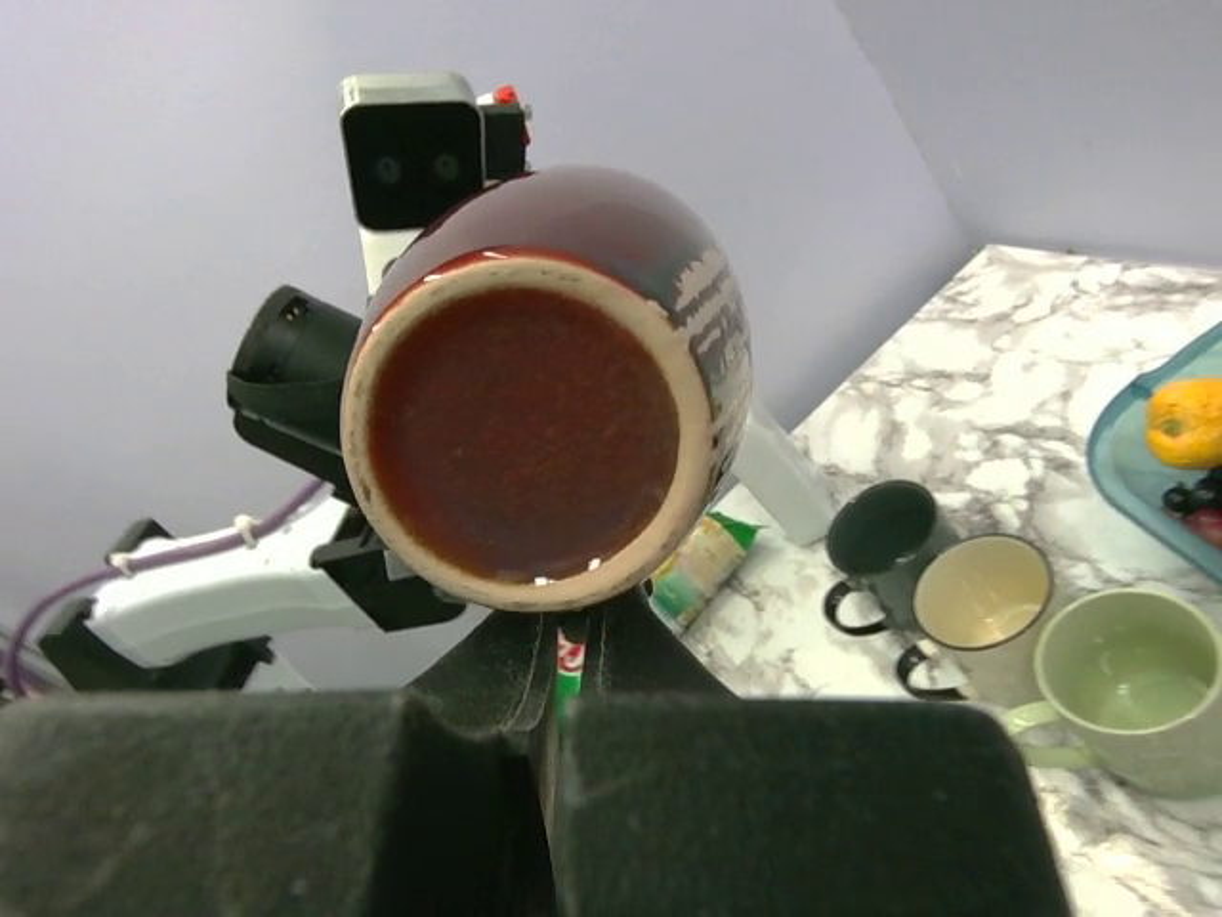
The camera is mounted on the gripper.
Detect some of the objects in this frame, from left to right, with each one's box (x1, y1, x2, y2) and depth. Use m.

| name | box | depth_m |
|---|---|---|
| cream and black mug | [895, 533, 1060, 707] | 0.534 |
| light green mug | [1002, 588, 1222, 797] | 0.451 |
| blue plate | [1086, 323, 1222, 583] | 0.486 |

